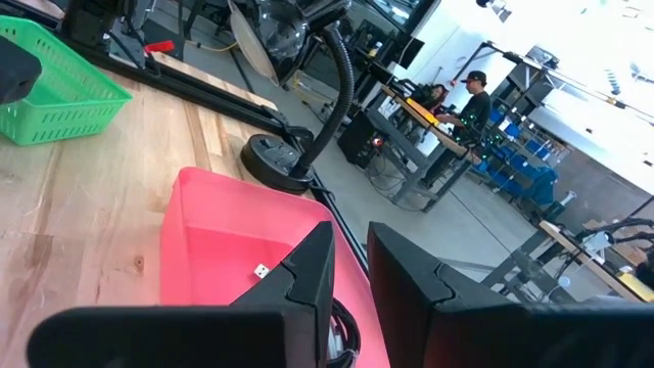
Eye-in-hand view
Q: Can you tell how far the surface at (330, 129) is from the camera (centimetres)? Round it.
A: 52 centimetres.
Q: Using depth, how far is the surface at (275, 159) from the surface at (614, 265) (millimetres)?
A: 2376 millimetres.
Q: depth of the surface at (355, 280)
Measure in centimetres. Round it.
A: 39 centimetres.
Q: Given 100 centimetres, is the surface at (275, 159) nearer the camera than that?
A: Yes.
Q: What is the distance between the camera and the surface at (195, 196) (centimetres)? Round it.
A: 34 centimetres.
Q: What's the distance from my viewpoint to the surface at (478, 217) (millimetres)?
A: 4079 millimetres.
